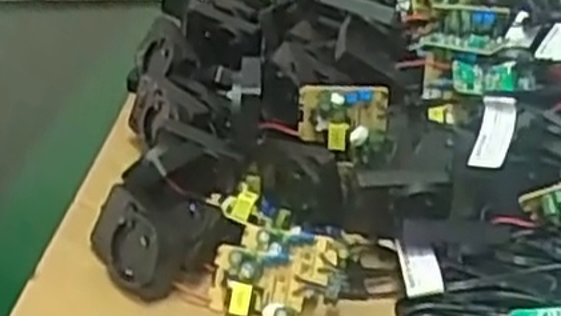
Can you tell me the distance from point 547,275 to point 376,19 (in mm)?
215

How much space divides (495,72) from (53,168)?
0.654 m

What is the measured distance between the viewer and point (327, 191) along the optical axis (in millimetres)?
535

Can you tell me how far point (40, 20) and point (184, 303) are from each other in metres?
0.519

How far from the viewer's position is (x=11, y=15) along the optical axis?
962mm

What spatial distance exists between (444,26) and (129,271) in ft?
0.858

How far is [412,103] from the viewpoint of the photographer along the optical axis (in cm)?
55.3

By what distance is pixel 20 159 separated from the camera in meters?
1.108

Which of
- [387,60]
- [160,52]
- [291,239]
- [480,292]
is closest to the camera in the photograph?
[480,292]

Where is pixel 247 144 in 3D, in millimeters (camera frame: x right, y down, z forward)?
(-20, -8, 575)

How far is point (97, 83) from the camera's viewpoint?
99.4 cm

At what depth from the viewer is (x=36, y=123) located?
106.4 centimetres

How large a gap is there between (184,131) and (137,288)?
107 mm

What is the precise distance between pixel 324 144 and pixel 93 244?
0.142 m

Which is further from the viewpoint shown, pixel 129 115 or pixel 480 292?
pixel 129 115

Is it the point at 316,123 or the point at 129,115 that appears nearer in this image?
the point at 316,123

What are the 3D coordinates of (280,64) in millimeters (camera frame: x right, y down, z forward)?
(0, -58, 593)

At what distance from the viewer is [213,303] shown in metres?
0.520

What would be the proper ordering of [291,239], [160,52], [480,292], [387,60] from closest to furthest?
[480,292] → [291,239] → [387,60] → [160,52]

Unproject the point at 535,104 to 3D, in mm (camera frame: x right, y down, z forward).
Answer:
(148, -31, 542)

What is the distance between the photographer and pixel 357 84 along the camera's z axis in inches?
21.88

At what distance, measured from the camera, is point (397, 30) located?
625 millimetres

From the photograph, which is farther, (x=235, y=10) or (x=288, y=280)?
(x=235, y=10)
